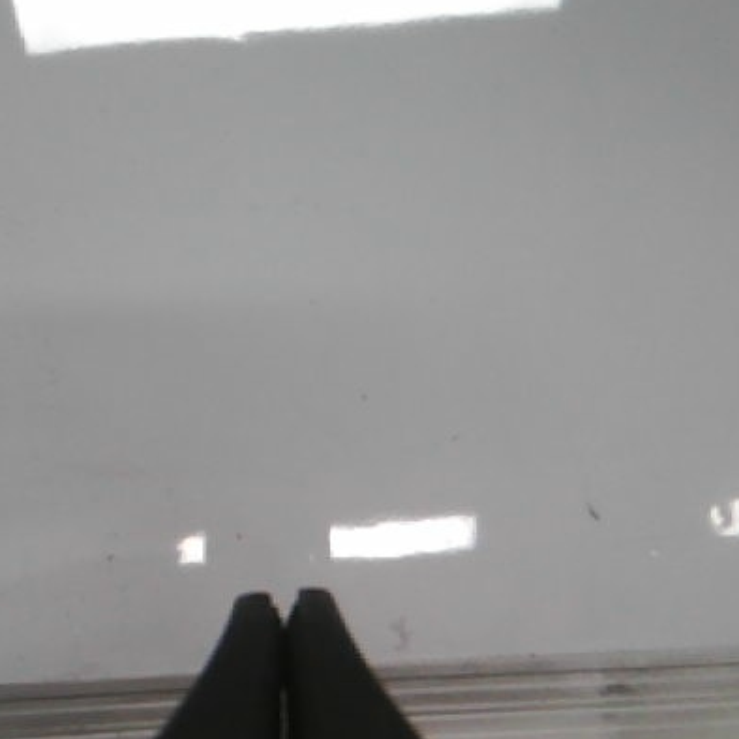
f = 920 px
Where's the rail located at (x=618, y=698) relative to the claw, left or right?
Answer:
right
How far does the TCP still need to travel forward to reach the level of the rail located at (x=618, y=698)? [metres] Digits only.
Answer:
0.032
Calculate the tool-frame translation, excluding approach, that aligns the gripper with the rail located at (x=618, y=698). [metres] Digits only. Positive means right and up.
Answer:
0.057, -0.032
